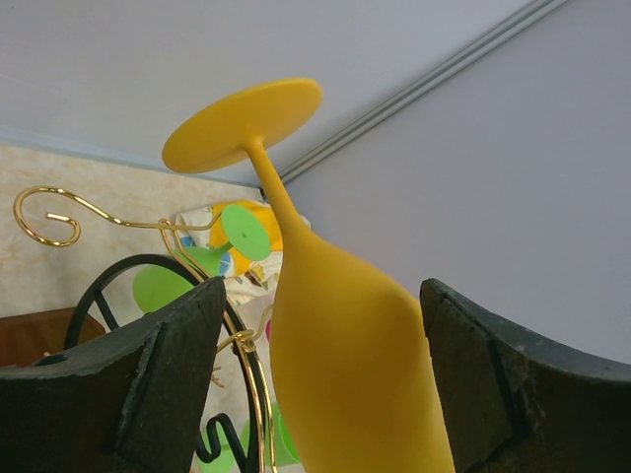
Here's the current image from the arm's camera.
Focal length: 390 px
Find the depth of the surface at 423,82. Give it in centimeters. about 84.1cm
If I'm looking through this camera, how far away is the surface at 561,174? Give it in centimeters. about 72.3cm
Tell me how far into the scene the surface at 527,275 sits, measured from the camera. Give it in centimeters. about 75.2cm
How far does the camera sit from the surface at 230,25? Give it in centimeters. about 52.4cm
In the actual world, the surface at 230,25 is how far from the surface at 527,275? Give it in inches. about 27.0in
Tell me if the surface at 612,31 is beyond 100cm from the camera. no
